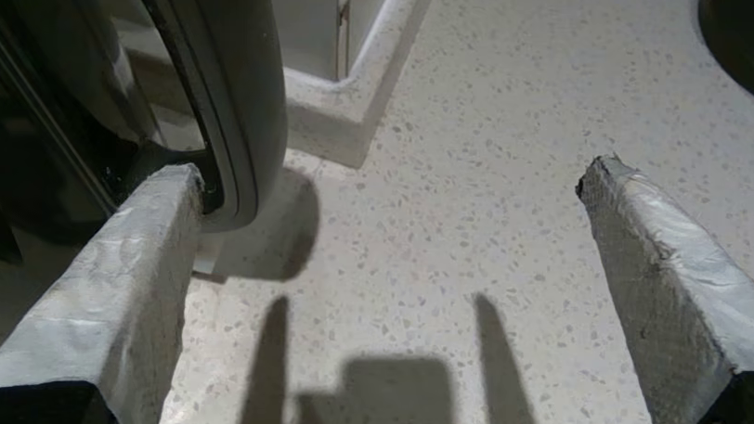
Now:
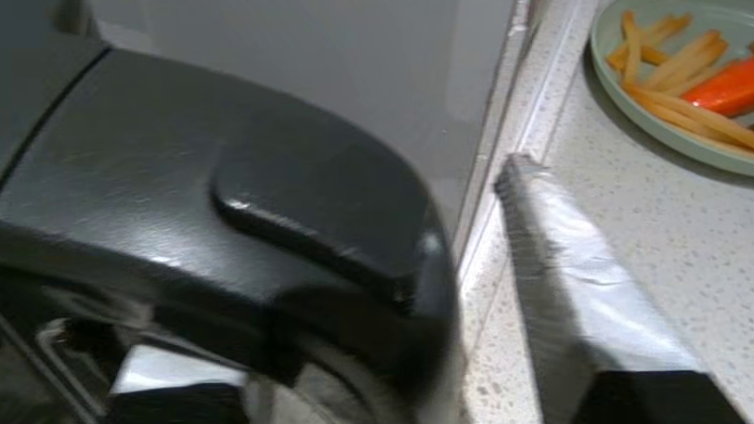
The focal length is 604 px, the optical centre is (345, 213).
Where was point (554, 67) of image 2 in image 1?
out of view
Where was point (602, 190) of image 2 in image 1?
out of view
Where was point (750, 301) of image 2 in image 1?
[634, 49]
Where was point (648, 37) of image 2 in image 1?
out of view
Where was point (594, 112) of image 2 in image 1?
out of view
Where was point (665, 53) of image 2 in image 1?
out of view
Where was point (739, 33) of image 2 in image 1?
out of view
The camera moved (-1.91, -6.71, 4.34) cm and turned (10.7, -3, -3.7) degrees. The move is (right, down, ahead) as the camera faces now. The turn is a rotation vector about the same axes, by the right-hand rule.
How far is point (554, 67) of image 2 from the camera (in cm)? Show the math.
In image 1: out of view, so can't triangulate
Estimated depth ≈ 38.2 cm
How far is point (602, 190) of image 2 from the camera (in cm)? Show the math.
In image 1: out of view, so can't triangulate
Estimated depth ≈ 37.1 cm
